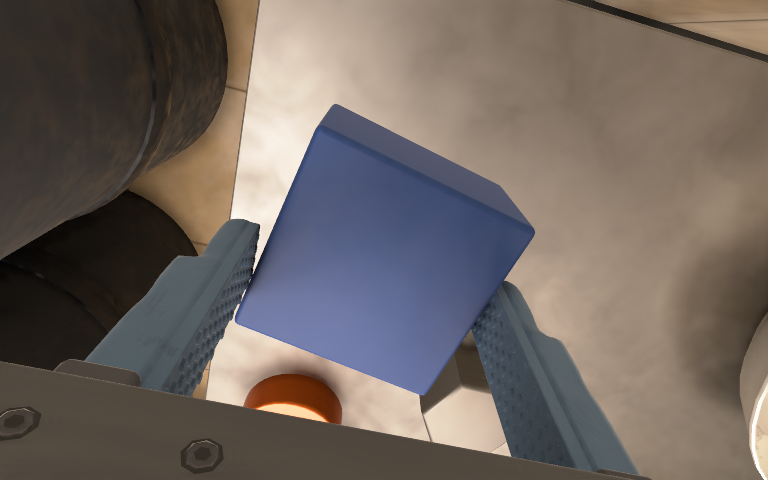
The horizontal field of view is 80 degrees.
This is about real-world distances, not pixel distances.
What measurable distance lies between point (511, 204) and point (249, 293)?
0.289 ft

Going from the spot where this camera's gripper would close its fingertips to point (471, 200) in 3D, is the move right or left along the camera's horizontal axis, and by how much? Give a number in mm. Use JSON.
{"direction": "right", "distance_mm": 29}

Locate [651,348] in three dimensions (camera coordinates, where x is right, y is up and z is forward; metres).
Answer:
(0.230, -0.093, 0.397)

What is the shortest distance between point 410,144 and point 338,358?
7.6cm

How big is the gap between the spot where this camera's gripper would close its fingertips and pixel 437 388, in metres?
0.247

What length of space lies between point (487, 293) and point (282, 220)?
0.215ft

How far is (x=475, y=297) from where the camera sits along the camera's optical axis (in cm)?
14.3

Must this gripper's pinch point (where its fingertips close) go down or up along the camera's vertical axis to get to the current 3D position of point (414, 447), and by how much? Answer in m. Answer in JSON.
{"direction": "down", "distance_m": 0.016}

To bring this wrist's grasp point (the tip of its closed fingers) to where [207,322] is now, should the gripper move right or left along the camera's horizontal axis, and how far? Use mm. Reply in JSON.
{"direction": "left", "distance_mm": 34}

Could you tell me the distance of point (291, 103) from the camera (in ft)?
1.022

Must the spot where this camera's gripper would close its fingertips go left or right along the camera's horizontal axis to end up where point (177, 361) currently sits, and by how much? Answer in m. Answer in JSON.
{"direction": "left", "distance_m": 0.033}

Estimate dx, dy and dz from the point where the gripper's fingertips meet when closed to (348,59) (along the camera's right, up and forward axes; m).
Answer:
(-0.019, 0.130, 0.148)

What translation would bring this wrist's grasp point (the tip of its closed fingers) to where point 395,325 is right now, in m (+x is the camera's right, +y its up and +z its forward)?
(0.008, -0.015, -0.006)

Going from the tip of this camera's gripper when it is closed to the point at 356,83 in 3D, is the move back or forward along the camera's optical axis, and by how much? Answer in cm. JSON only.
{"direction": "forward", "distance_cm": 15.4}

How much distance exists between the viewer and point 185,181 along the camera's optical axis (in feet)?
3.806

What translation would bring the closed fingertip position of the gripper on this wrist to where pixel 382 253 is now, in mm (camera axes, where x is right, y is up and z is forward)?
(4, 8, -16)

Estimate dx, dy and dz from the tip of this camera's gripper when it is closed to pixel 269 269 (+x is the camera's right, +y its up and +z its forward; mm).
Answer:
(-30, 3, -14)

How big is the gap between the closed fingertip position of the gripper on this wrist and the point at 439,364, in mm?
37

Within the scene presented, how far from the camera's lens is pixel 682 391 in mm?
417

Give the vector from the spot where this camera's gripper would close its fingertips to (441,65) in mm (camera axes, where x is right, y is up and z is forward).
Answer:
(42, 127, 150)
